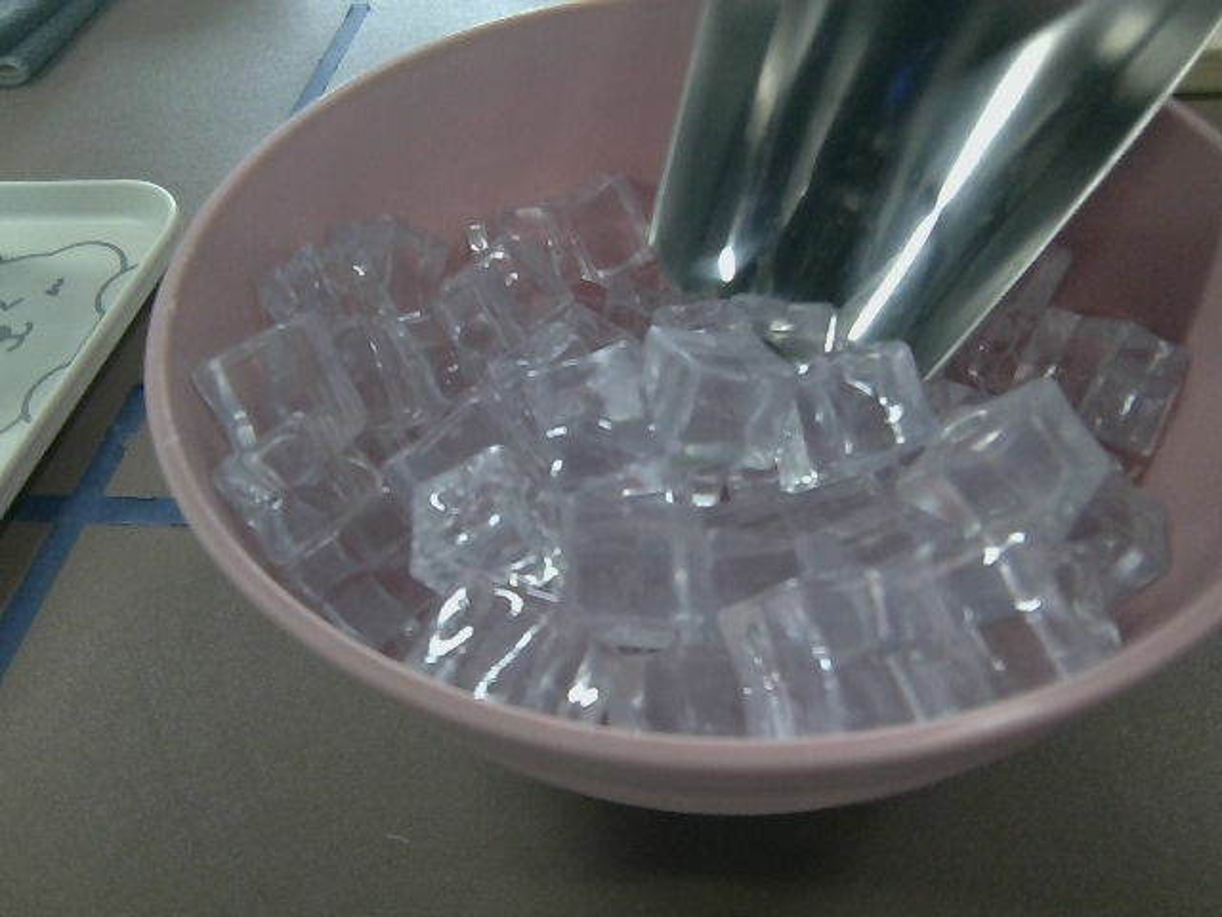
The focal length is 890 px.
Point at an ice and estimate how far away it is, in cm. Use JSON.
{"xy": [718, 390], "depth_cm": 17.3}
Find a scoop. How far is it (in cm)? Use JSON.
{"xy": [881, 161], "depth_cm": 19.5}
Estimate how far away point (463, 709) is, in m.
0.11
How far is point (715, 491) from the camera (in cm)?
16.7
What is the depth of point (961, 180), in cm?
18.7
